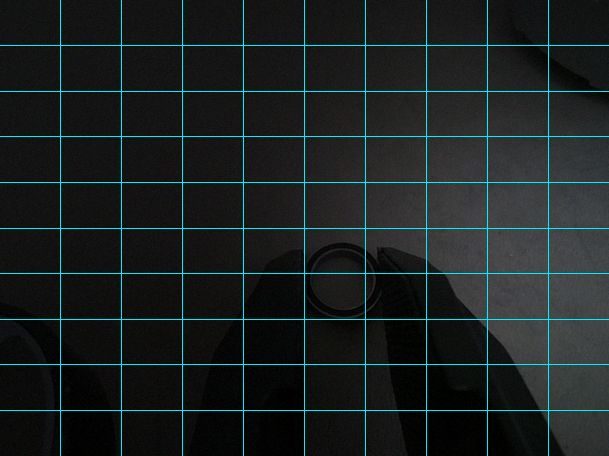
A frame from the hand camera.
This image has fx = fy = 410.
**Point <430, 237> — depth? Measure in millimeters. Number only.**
105

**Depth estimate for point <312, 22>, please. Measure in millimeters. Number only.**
145

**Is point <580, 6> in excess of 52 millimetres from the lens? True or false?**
true

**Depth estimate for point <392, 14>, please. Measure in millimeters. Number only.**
146

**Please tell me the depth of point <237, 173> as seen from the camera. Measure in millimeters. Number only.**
115

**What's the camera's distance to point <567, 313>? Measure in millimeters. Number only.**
96

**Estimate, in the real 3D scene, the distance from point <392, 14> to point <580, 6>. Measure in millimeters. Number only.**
58

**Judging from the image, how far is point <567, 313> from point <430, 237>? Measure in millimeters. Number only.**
36

